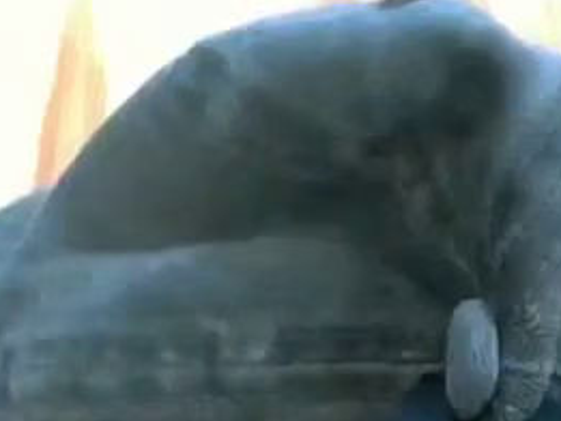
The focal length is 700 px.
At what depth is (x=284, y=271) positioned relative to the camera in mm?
133

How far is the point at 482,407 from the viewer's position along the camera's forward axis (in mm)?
87

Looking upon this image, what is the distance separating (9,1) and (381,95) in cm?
23.9

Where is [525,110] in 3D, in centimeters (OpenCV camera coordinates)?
(3.9, -1.6, 10.8)

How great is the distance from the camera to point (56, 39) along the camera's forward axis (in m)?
0.292

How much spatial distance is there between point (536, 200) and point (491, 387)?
0.031 metres

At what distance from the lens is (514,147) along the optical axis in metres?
0.106

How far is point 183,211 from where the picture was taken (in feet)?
0.482

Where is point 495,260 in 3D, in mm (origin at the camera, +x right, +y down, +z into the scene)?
(33, 8, 102)

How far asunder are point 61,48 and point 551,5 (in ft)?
0.606

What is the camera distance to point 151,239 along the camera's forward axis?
151 millimetres

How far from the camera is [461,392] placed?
0.292 ft

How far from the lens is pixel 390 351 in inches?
4.55

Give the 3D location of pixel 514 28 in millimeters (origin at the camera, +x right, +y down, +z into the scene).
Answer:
(66, -51, 193)

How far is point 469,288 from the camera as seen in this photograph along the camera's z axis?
0.351ft
